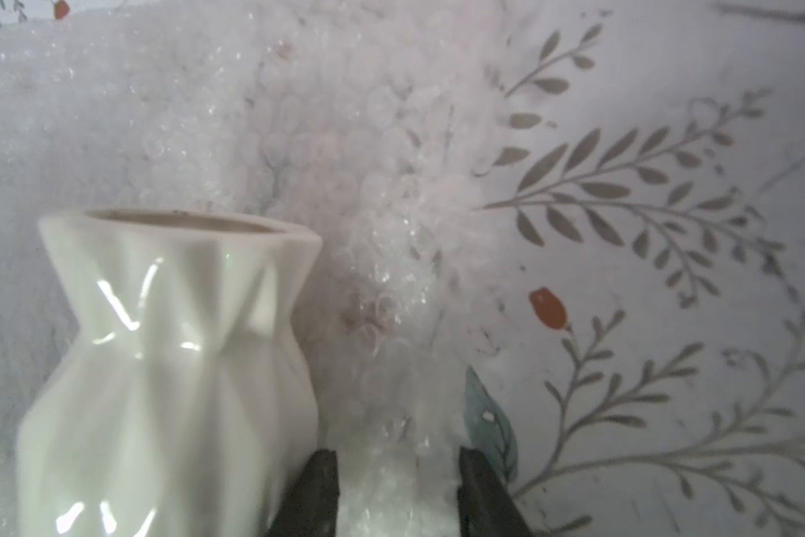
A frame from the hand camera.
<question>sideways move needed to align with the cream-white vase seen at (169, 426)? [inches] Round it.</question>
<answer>2 in left</answer>
